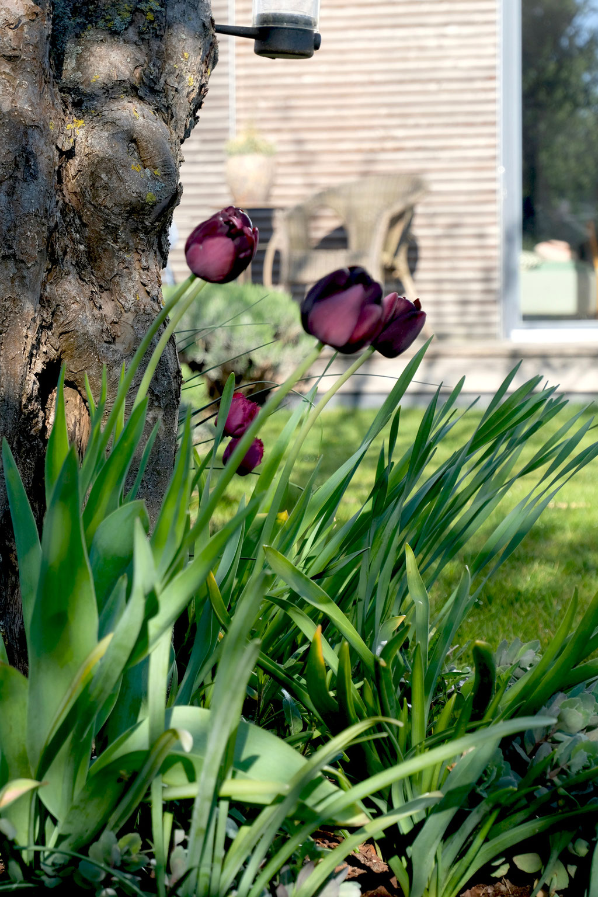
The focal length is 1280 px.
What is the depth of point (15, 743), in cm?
95.8
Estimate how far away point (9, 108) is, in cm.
111.7
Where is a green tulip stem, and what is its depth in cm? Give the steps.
Pixel: (249, 440)
Endpoints: (187, 542), (317, 343)
Size in pixels = √((317 − 187)² + (542 − 343)²) = 238 px
Actual size ≈ 17.5 cm
Depth = focal length × actual size ÷ size in pixels = 1280 × 17.5 ÷ 238 = 94.1 cm
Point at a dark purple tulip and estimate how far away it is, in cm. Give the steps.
Pixel: (343, 309)
Endpoints: (321, 341), (368, 274)
Size in pixels = √((368 − 321)² + (341 − 274)²) = 82 px
Actual size ≈ 6.2 cm
Depth = focal length × actual size ÷ size in pixels = 1280 × 6.2 ÷ 82 = 96.8 cm
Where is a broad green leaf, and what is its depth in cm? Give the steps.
Pixel: (59, 609)
Endpoints: (46, 795), (73, 448)
Size in pixels = √((73 − 46)² + (795 − 448)²) = 348 px
Actual size ≈ 25.7 cm
Depth = focal length × actual size ÷ size in pixels = 1280 × 25.7 ÷ 348 = 94.5 cm
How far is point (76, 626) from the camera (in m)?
0.94
